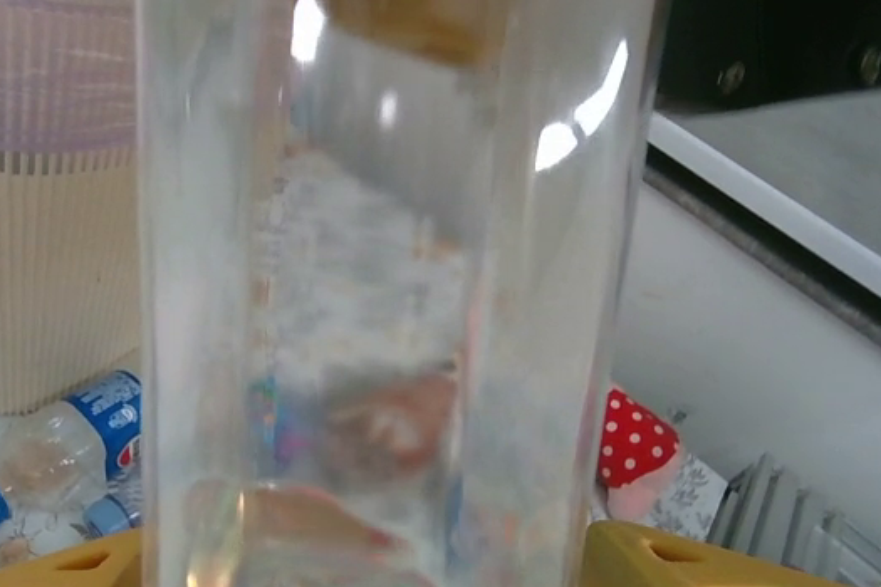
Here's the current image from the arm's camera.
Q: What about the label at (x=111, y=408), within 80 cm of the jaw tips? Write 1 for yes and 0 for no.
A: 1
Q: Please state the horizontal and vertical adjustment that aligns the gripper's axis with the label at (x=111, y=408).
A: left: 15.2 cm; down: 14.4 cm
